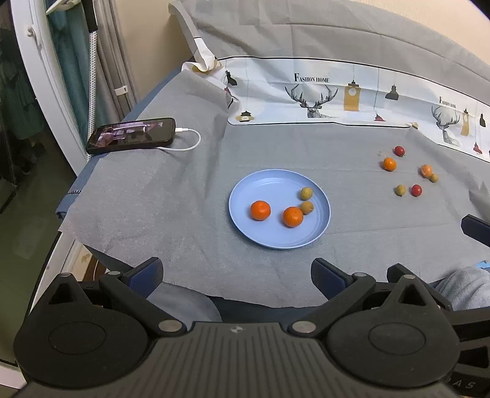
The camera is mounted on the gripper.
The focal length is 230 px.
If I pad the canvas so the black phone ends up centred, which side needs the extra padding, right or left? Left
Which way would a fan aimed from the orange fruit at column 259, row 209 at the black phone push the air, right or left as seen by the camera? Left
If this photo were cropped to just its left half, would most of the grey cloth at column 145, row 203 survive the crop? Yes
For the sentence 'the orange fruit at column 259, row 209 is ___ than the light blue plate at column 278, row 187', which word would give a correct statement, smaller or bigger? Smaller
